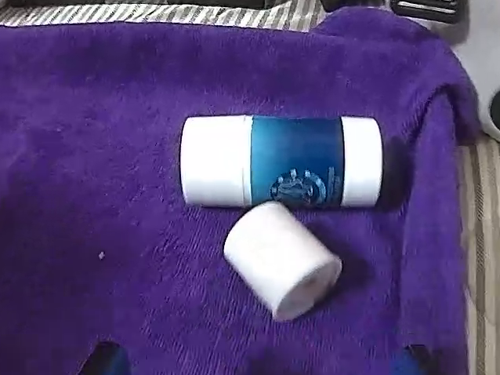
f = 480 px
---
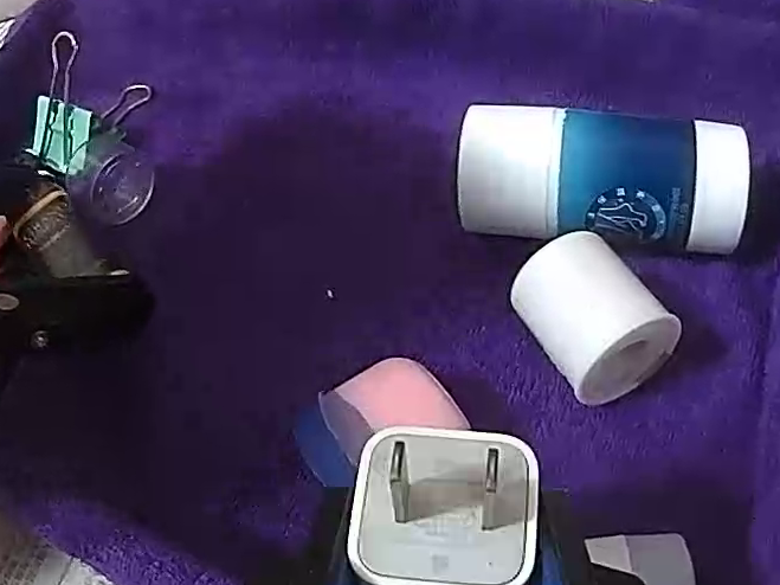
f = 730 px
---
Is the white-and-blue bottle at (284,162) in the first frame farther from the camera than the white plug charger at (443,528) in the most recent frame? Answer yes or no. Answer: Yes
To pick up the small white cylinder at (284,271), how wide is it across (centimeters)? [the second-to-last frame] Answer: 2.8
